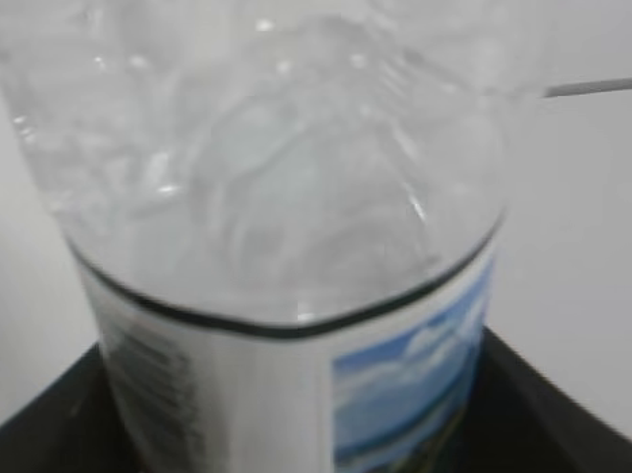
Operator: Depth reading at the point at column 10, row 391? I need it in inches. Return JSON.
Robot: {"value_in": 11.4}
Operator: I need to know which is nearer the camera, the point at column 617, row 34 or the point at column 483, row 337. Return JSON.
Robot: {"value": "point at column 483, row 337"}
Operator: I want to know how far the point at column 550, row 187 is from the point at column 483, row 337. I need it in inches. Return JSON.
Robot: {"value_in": 9.5}
